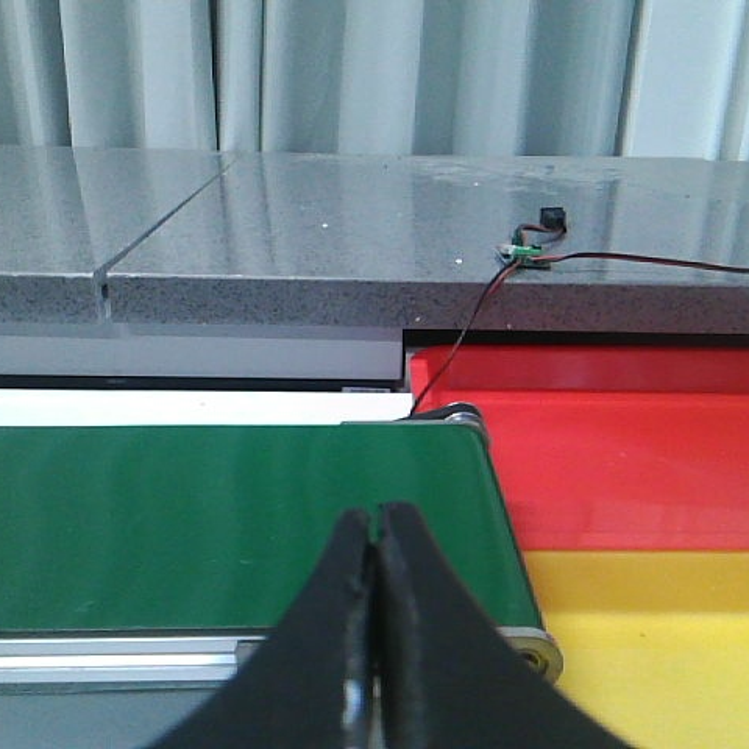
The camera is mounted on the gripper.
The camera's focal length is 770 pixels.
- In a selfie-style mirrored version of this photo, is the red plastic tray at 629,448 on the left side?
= yes
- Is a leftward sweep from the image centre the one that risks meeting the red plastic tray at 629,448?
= no
